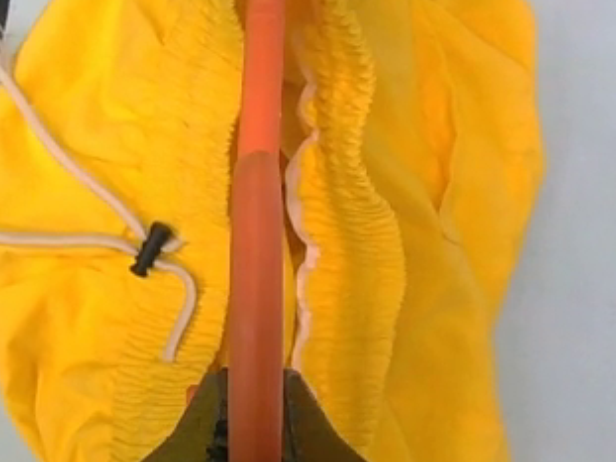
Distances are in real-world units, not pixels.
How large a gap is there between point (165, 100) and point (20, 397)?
153 mm

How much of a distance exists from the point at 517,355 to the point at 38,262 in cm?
26.0

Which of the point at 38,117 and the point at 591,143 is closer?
the point at 38,117

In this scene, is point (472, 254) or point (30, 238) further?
point (472, 254)

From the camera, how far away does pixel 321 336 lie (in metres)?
0.316

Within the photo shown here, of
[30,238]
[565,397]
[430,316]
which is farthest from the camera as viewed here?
[565,397]

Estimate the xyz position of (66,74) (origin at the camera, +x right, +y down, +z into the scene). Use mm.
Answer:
(-112, -72, 358)

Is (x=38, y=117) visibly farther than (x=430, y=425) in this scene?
No

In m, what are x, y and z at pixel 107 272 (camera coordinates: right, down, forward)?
(-0.092, 0.019, 0.350)

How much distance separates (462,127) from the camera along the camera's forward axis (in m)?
0.401

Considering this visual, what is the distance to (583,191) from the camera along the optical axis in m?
0.452

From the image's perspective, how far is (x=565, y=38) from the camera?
1.507ft

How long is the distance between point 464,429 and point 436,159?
0.440 ft

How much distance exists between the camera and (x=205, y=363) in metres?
0.329

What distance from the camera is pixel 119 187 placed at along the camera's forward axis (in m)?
0.350

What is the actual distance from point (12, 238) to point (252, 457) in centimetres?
27.0

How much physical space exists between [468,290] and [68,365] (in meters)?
0.198

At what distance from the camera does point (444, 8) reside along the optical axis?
0.397 metres

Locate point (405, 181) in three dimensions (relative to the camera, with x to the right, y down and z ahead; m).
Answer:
(0.044, -0.022, 0.361)

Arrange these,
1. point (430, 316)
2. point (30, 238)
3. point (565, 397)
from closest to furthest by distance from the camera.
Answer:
1. point (30, 238)
2. point (430, 316)
3. point (565, 397)

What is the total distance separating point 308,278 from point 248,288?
0.690ft

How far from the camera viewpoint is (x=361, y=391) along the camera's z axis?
314 mm

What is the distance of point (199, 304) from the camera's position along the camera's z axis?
0.337 m
